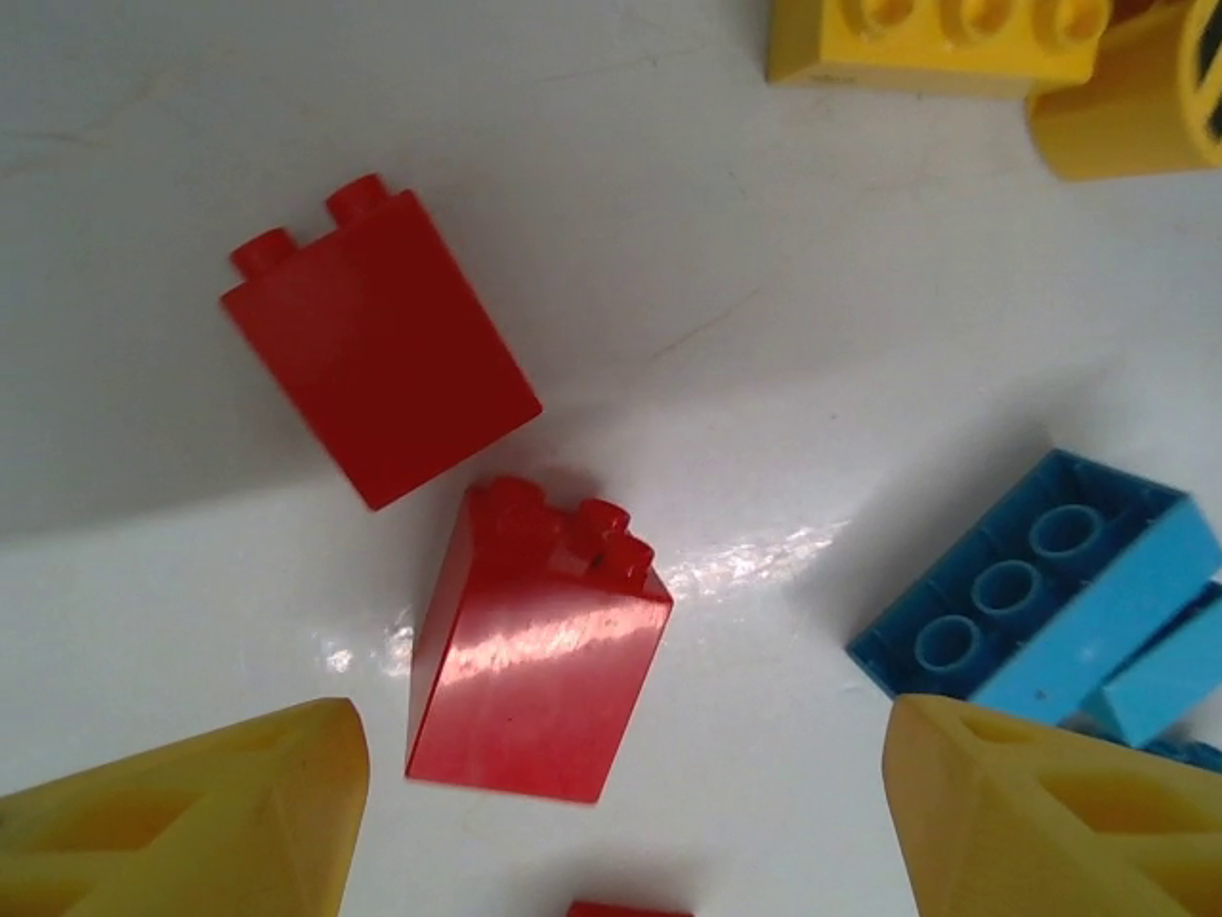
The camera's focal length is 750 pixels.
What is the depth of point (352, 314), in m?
0.108
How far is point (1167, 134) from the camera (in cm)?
11.6
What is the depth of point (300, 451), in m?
0.127
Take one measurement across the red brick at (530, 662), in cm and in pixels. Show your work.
Actual span: about 5.1 cm
Edges: (487, 789), (587, 498)
Apparent span = sqrt((587 - 487)^2 + (789 - 498)^2) = 308 px
